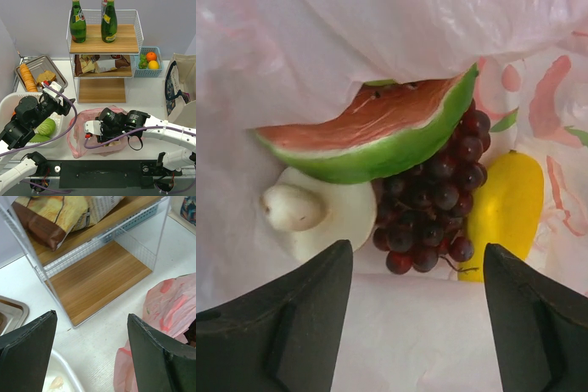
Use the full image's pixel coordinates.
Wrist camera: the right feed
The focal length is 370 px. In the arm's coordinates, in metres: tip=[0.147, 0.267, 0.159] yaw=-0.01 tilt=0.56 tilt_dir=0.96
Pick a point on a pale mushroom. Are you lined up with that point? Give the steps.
Pale mushroom: at (314, 213)
Going straight down, the gripper lands at: (369, 177)
Offset right in the picture: about -0.035 m
Offset up in the picture: about -0.022 m
Picture right, in the arm's axes = (cos(yaw), sin(yaw)) = (cos(-0.01), sin(-0.01)) = (1.000, -0.010)
Picture up, in the arm's axes = (-sin(yaw), cos(yaw)) = (0.010, 1.000)
Move = offset right * picture right + offset up * picture up = -0.035 * (1.000, -0.010) + (-0.022) * (0.010, 1.000) = (-0.035, -0.022) m
New position = tip + move = (0.147, 0.267) + (-0.035, -0.022) = (0.112, 0.245) m
Length of the move = sqrt((-0.035)^2 + (-0.022)^2) = 0.041 m
Lined up (within 0.02 m)? 0.041 >= 0.02, so no
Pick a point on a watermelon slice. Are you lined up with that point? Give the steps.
Watermelon slice: at (377, 131)
Going straight down, the gripper lands at: (369, 177)
Offset right in the picture: about 0.003 m
Offset up in the picture: about 0.031 m
Picture right, in the arm's axes = (cos(yaw), sin(yaw)) = (cos(-0.01), sin(-0.01)) = (1.000, -0.010)
Picture up, in the arm's axes = (-sin(yaw), cos(yaw)) = (0.010, 1.000)
Move = offset right * picture right + offset up * picture up = 0.003 * (1.000, -0.010) + 0.031 * (0.010, 1.000) = (0.003, 0.031) m
New position = tip + move = (0.147, 0.267) + (0.003, 0.031) = (0.150, 0.298) m
Length of the move = sqrt(0.003^2 + 0.031^2) = 0.031 m
Lined up (within 0.02 m)? 0.031 >= 0.02, so no
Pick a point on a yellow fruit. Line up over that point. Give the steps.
Yellow fruit: at (504, 209)
Going straight down, the gripper lands at: (369, 177)
Offset right in the picture: about 0.108 m
Offset up in the picture: about -0.046 m
Picture right, in the arm's axes = (cos(yaw), sin(yaw)) = (cos(-0.01), sin(-0.01)) = (1.000, -0.010)
Picture up, in the arm's axes = (-sin(yaw), cos(yaw)) = (0.010, 1.000)
Move = offset right * picture right + offset up * picture up = 0.108 * (1.000, -0.010) + (-0.046) * (0.010, 1.000) = (0.108, -0.047) m
New position = tip + move = (0.147, 0.267) + (0.108, -0.047) = (0.255, 0.220) m
Length of the move = sqrt(0.108^2 + (-0.047)^2) = 0.118 m
Already lined up (within 0.02 m)? 0.118 >= 0.02, so no
